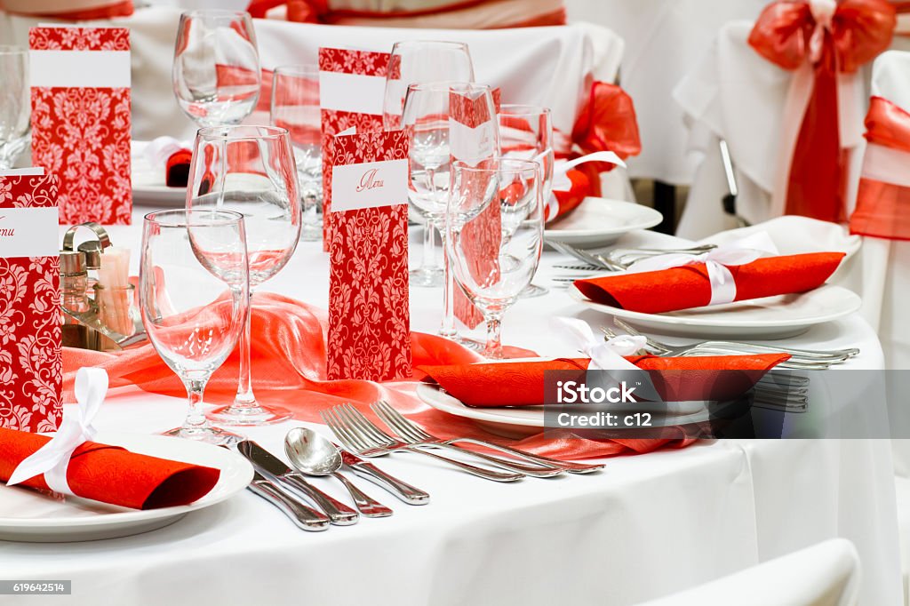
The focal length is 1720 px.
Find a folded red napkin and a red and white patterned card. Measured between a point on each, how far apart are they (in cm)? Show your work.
Folded red napkin: at (659, 373), depth ~ 131.1 cm
Red and white patterned card: at (370, 259), depth ~ 146.7 cm
Offset across the image ~ 24.6 cm
Depth offset = 146.7 - 131.1 = 15.6 cm
Total distance = sqrt(offset across the image**2 + depth offset**2) = sqrt(24.6**2 + 15.6**2) = 29.1 cm
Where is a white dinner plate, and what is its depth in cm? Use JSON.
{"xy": [534, 413], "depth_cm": 130.4}
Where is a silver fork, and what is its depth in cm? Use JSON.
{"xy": [743, 346], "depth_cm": 145.8}
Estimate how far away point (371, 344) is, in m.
1.453
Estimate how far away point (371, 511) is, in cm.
116.1
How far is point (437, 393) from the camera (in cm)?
133.7
